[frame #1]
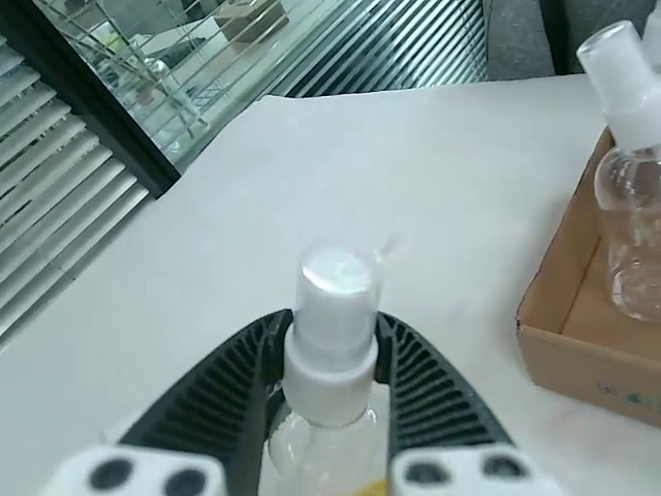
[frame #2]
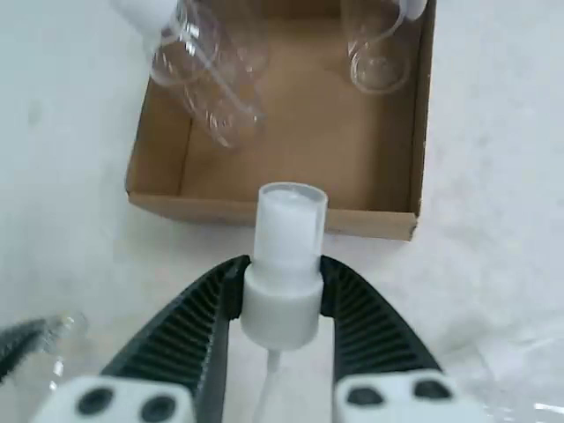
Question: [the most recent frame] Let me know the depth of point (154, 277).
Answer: The picture puts point (154, 277) at a depth of 25.3 cm.

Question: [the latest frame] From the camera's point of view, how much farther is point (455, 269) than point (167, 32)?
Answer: Compared with point (167, 32), point (455, 269) is farther from the lens by 5.8 cm.

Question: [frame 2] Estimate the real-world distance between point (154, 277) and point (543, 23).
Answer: The vector from point (154, 277) to point (543, 23) has a length of 29.4 cm.

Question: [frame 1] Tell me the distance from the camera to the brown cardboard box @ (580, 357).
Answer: In camera coordinates, the brown cardboard box @ (580, 357) has a depth of 19.7 cm.

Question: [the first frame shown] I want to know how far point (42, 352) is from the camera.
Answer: Point (42, 352) lies at roughly 47.9 cm from the camera.

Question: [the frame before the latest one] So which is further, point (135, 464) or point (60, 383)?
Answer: Checking point (135, 464) against point (60, 383), the farther from the camera turns out to be point (60, 383).

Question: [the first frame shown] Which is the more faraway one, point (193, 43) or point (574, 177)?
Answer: Out of point (193, 43) and point (574, 177), the one further from the camera is point (193, 43).

